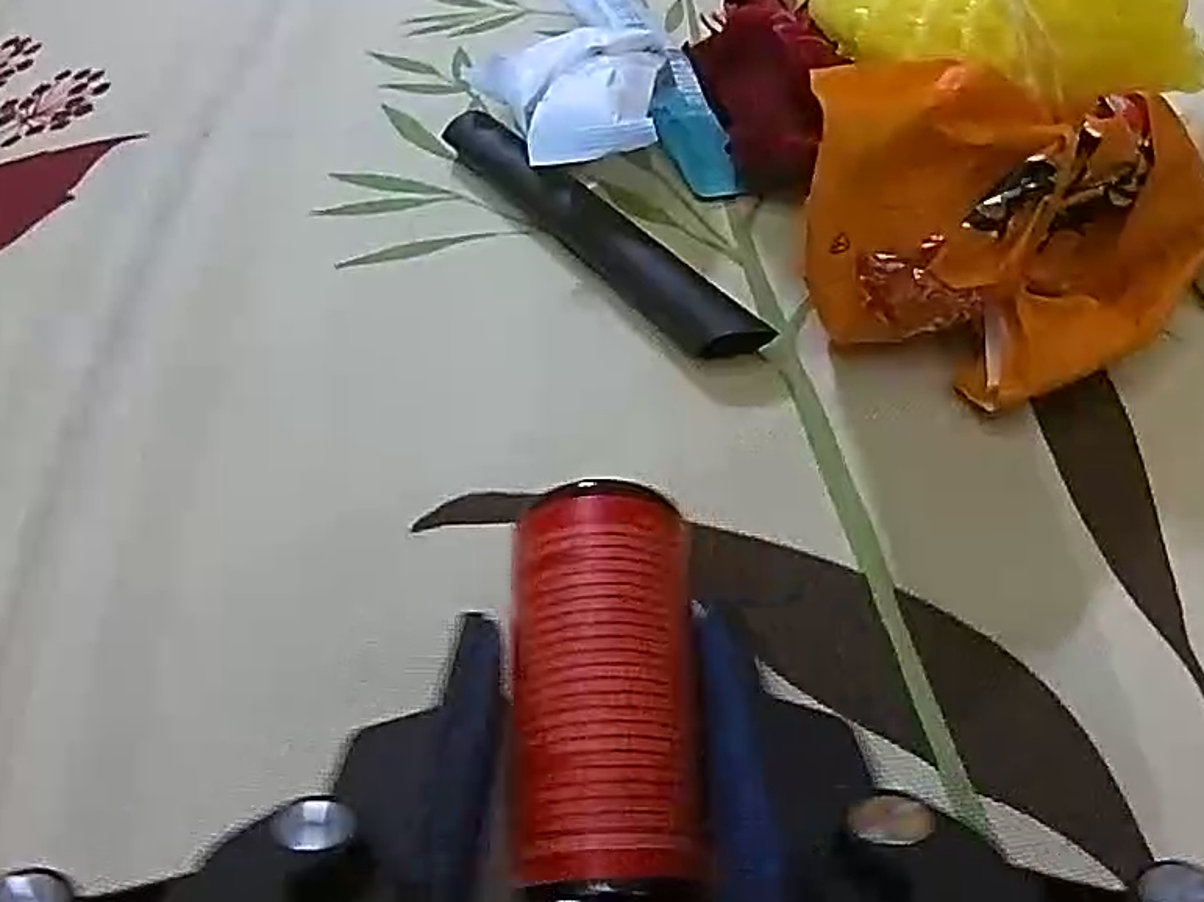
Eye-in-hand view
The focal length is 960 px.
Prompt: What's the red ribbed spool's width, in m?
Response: 0.020

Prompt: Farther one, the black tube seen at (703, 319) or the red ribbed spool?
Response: black tube

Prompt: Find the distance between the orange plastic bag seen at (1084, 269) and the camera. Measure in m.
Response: 0.144

